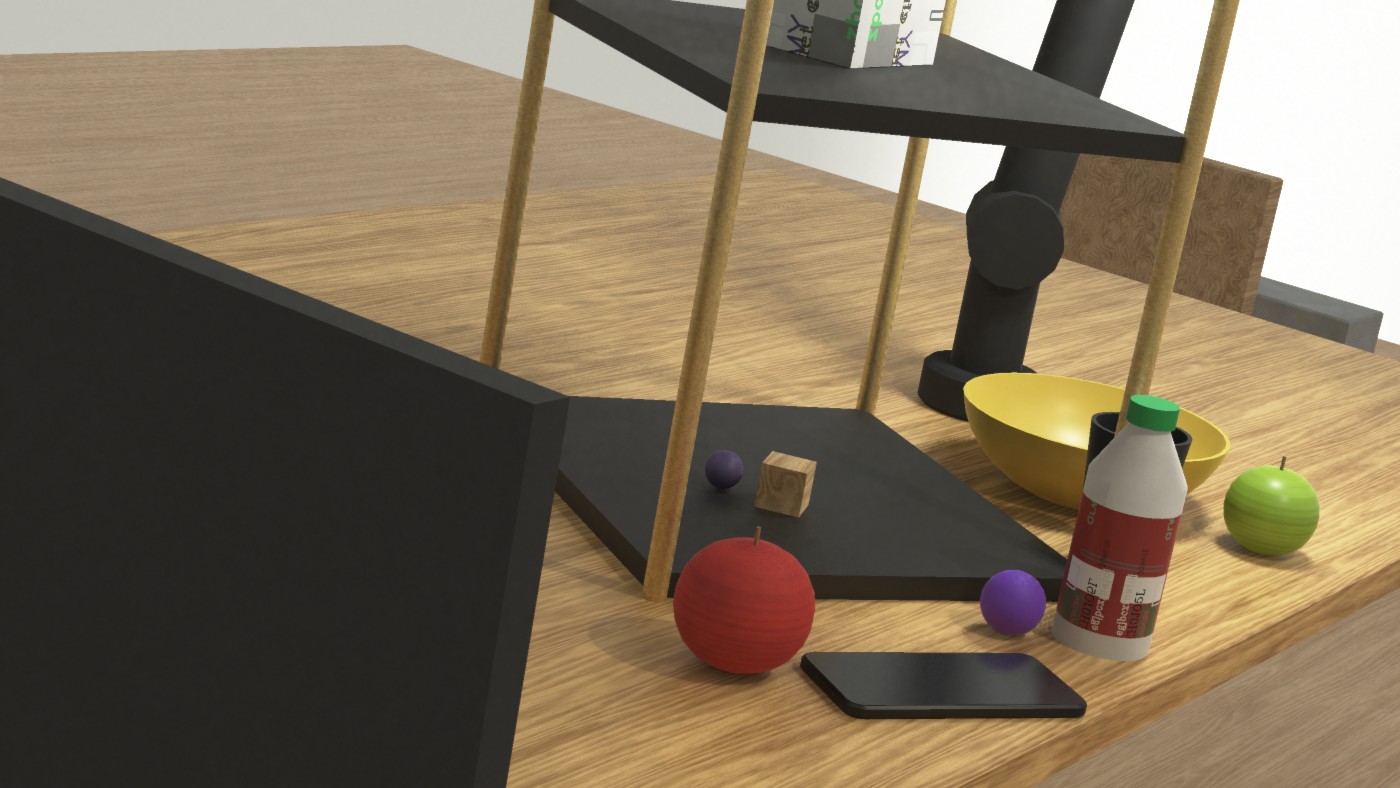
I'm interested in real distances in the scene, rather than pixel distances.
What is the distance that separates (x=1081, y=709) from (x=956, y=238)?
128.6 centimetres

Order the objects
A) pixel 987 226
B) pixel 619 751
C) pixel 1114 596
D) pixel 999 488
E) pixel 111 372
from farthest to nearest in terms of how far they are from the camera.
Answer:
pixel 987 226 → pixel 999 488 → pixel 1114 596 → pixel 619 751 → pixel 111 372

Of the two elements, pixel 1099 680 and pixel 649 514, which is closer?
pixel 1099 680

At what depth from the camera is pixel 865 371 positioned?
1870 millimetres

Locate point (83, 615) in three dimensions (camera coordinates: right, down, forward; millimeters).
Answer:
(-254, 91, 1026)

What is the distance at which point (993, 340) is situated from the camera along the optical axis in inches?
77.02

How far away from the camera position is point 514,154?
1.70m

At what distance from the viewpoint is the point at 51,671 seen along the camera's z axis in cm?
104.2

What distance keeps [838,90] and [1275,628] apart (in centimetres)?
47.7

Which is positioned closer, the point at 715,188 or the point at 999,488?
the point at 715,188

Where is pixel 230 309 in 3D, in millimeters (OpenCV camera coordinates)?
(-180, -32, 952)

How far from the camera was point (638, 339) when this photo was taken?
2.03 meters

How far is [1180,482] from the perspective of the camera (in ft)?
4.88

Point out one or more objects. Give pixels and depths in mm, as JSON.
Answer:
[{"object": "bottle", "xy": [1124, 538], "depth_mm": 1482}, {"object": "phone", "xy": [941, 685], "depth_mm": 1395}]

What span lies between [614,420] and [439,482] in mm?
844

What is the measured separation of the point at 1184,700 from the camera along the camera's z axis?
5.019 feet

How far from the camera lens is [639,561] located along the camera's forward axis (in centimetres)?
149.4

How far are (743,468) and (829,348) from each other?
43.1 cm
